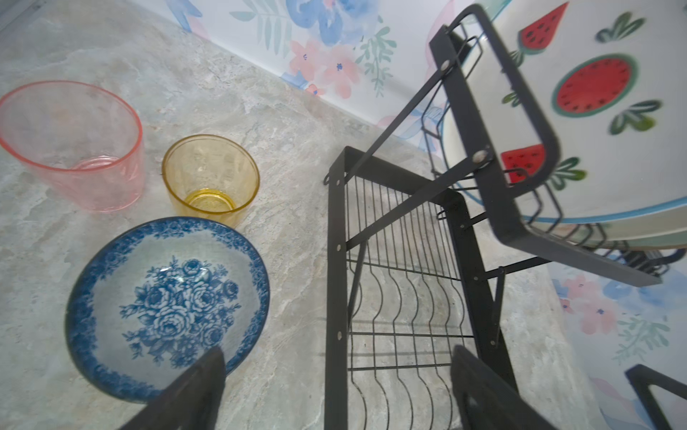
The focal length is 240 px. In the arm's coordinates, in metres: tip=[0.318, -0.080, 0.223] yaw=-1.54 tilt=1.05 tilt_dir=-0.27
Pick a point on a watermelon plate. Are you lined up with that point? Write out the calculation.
Watermelon plate: pixel (593, 109)
Spot straight below the gripper: (244, 365)
Error right in the picture ≈ 0.151 m
Error up in the picture ≈ 0.135 m
Picture right, in the arm's axes = (cos(yaw), sin(yaw)) = (cos(-1.54), sin(-1.54)) = (0.031, -1.000)
Picture up, in the arm's axes = (-sin(yaw), cos(yaw)) = (1.000, 0.031)
Move = error right × picture right + error up × picture up = 0.151 × (0.031, -1.000) + 0.135 × (1.000, 0.031) = (0.140, -0.147) m
New position = tip + move = (0.318, -0.080) + (0.140, -0.147) = (0.458, -0.227) m
Length of the move = √(0.140² + (-0.147)²) = 0.203 m
Lined up (within 0.02 m)? 0.203 ≥ 0.02, so no
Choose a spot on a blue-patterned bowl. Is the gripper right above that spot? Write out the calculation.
Blue-patterned bowl: pixel (167, 305)
Spot straight below the gripper: (244, 365)
Error right in the picture ≈ -0.078 m
Error up in the picture ≈ 0.039 m
Picture right, in the arm's axes = (cos(yaw), sin(yaw)) = (cos(-1.54), sin(-1.54)) = (0.031, -1.000)
Picture up, in the arm's axes = (-sin(yaw), cos(yaw)) = (1.000, 0.031)
Move = error right × picture right + error up × picture up = -0.078 × (0.031, -1.000) + 0.039 × (1.000, 0.031) = (0.037, 0.079) m
New position = tip + move = (0.318, -0.080) + (0.037, 0.079) = (0.355, -0.001) m
Length of the move = √(0.037² + 0.079²) = 0.087 m
Lined up (within 0.02 m)? 0.087 ≥ 0.02, so no
